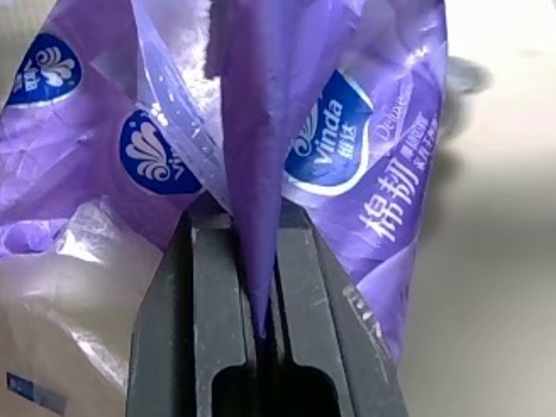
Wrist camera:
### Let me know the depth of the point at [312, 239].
3.5 in

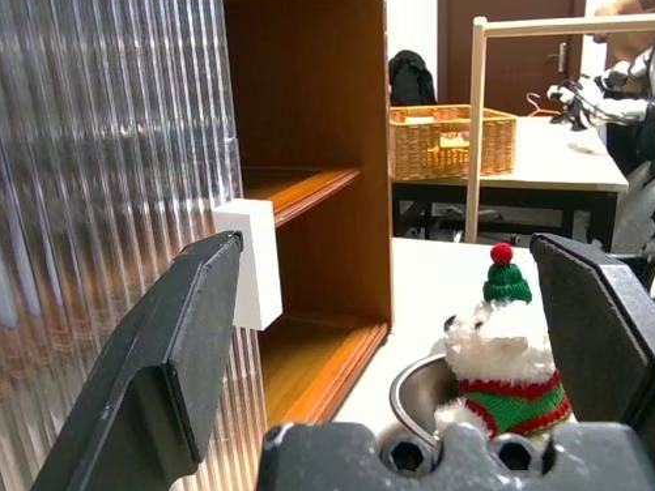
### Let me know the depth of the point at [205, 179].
9.6 in

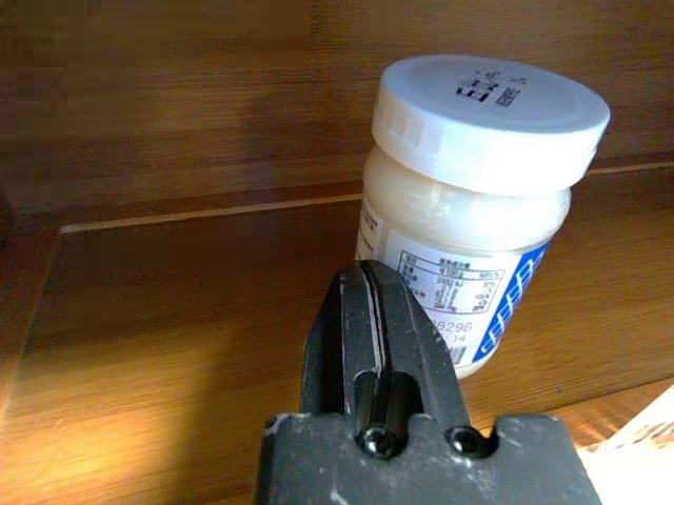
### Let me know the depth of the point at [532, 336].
6.6 in

